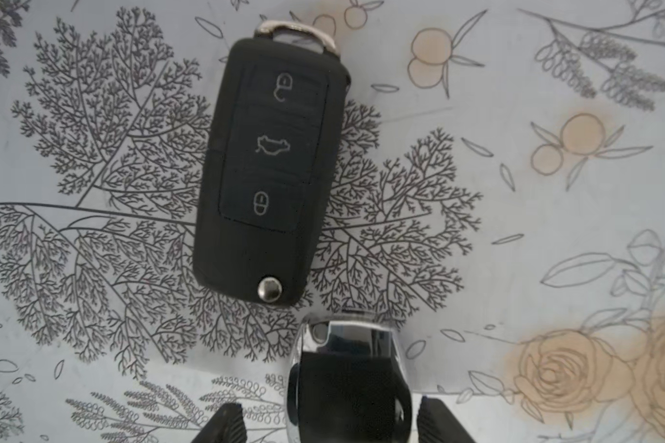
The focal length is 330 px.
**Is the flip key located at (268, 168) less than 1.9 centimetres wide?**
nope

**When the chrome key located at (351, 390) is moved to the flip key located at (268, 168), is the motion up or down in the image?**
up

